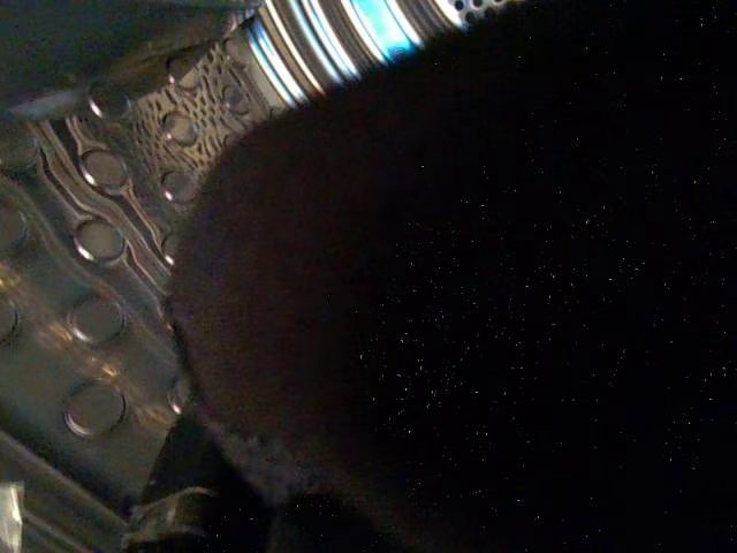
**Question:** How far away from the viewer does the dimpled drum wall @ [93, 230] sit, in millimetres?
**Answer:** 245 mm

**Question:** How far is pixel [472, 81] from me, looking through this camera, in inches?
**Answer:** 3.0 in

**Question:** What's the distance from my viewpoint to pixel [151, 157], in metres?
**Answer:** 0.313 m

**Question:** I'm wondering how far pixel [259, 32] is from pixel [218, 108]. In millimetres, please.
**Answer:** 75 mm

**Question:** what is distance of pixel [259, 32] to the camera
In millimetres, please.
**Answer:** 390 mm

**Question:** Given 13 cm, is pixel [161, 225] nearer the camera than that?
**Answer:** nope

